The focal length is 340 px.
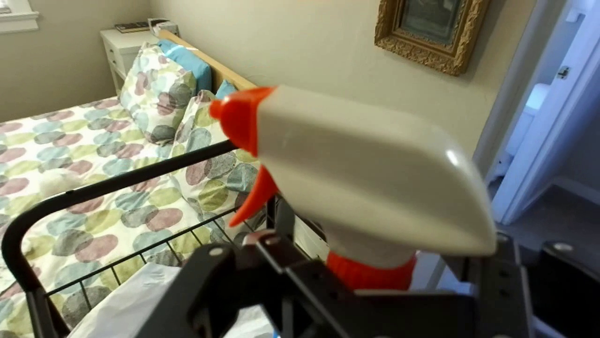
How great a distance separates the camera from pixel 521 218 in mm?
2001

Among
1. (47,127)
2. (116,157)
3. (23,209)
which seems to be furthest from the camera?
(47,127)

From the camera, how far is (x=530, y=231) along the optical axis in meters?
1.925

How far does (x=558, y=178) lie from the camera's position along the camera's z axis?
211.8 cm

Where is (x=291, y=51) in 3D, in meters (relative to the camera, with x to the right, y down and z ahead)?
(-0.049, -0.539, 1.550)

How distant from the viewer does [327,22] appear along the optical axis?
52.26 inches

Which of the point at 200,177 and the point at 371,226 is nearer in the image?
the point at 371,226

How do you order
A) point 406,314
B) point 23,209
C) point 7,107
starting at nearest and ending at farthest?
point 406,314 → point 23,209 → point 7,107

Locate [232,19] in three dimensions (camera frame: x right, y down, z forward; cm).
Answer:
(-37.0, -80.3, 182.1)

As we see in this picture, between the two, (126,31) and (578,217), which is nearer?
(578,217)

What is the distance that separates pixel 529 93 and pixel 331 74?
701 mm

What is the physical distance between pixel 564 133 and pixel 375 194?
1940mm

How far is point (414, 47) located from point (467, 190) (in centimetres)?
106.7

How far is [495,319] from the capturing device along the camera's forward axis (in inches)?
2.93

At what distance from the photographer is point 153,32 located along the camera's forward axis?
7.902 ft

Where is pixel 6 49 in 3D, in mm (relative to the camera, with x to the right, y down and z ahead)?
(-1887, -776, 2191)

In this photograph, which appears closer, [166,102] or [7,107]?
[166,102]

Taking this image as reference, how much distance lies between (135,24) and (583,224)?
322.7 centimetres

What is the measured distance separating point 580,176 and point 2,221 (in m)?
2.864

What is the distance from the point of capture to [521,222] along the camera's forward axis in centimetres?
197.4

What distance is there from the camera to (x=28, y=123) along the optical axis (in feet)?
6.160

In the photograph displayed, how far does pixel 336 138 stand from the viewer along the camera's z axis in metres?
0.109

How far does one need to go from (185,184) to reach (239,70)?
822 mm
